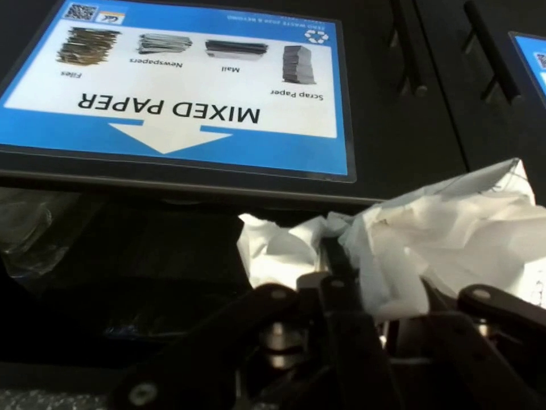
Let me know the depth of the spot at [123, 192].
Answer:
around 31.0 cm
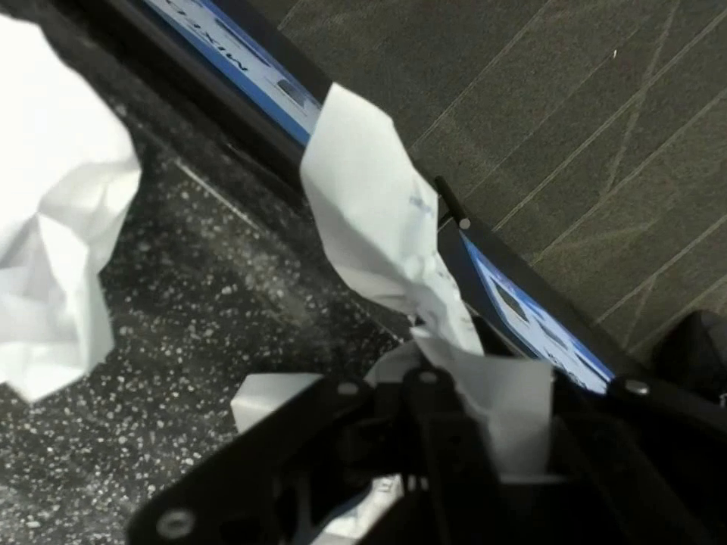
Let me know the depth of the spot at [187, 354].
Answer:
around 20.3 cm
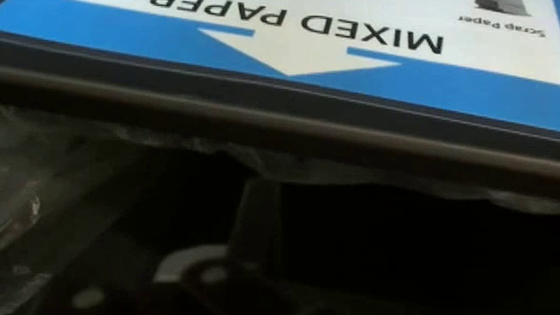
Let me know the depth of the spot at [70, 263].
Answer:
around 47.8 cm
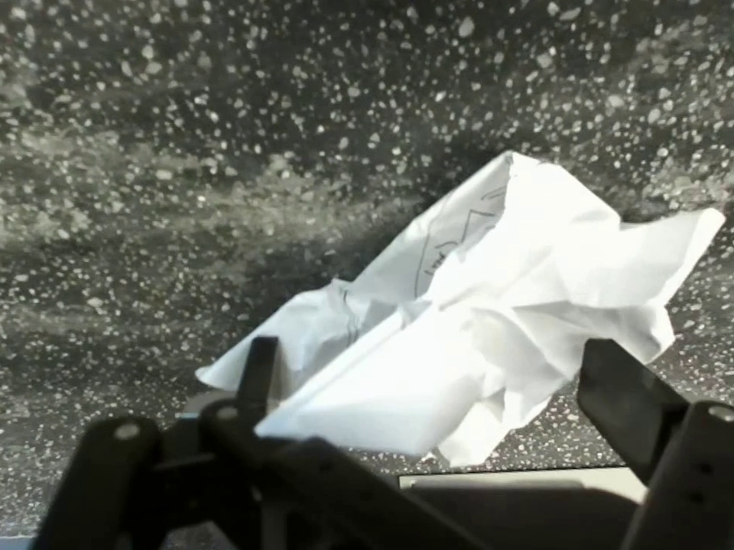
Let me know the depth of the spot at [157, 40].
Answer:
around 12.7 cm
